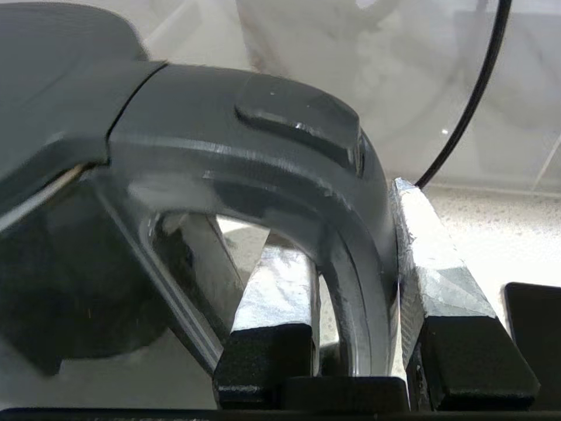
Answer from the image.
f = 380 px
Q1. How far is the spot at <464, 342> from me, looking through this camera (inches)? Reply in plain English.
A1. The spot at <464, 342> is at a depth of 2.7 inches.

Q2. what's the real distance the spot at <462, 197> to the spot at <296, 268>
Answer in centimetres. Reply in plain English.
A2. From the spot at <462, 197> to the spot at <296, 268> it is 30.1 centimetres.

